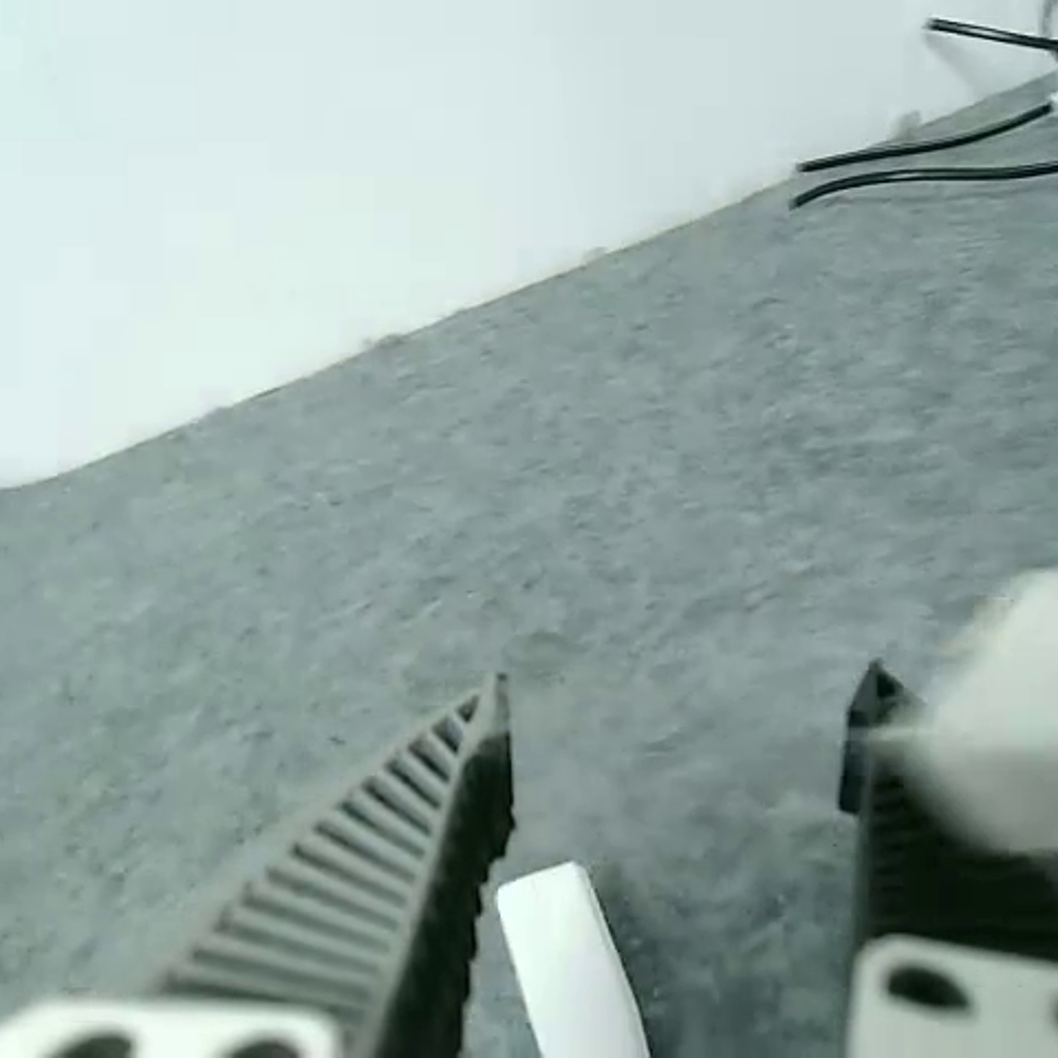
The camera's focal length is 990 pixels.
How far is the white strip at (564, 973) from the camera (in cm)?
19.6
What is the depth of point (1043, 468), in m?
0.332
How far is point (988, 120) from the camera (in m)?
0.538
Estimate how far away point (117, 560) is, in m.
0.379
